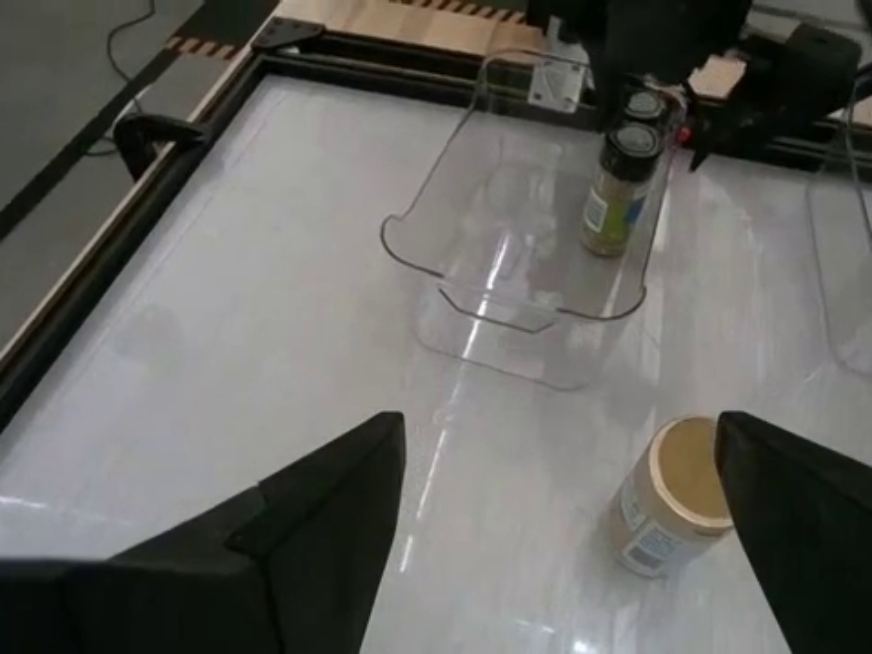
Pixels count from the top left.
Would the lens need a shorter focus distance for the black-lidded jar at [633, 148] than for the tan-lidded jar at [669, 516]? no
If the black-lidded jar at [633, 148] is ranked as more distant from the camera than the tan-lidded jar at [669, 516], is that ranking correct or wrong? correct
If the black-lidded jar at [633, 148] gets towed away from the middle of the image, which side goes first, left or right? right
